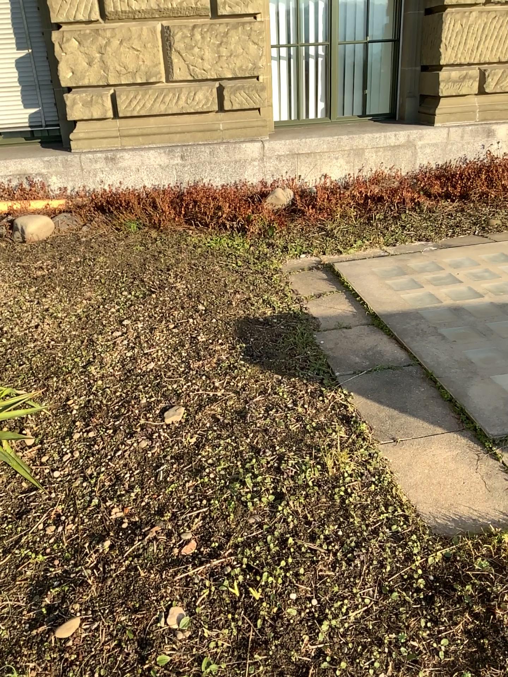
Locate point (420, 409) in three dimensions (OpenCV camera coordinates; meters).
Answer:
(0.69, 0.32, 2.32)

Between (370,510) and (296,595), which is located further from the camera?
(370,510)

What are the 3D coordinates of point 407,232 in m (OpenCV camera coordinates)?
(1.28, -0.81, 4.65)

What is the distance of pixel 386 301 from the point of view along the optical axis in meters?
3.33

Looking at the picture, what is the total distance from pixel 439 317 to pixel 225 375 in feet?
4.09

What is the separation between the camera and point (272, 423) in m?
2.27

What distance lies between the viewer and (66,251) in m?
4.41

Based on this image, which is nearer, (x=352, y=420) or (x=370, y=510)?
(x=370, y=510)

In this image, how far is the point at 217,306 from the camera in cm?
338

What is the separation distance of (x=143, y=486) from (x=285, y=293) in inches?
75.6

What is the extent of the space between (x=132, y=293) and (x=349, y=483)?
213 cm

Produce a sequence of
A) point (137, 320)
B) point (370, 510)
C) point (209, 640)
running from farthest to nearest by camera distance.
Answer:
point (137, 320), point (370, 510), point (209, 640)

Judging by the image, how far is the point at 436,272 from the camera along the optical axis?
372cm

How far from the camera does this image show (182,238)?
15.4ft

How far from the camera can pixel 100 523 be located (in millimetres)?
1784

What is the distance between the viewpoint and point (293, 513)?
1.80 metres

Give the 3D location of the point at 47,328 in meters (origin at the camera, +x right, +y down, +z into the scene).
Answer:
(-1.16, -0.02, 3.17)

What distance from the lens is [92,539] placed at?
1.73 m

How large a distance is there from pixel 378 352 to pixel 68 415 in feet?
4.87

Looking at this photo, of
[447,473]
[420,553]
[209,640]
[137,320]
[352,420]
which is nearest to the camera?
[209,640]

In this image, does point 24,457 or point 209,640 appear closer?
point 209,640

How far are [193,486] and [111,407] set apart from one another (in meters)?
0.66

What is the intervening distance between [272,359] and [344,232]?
2235 millimetres
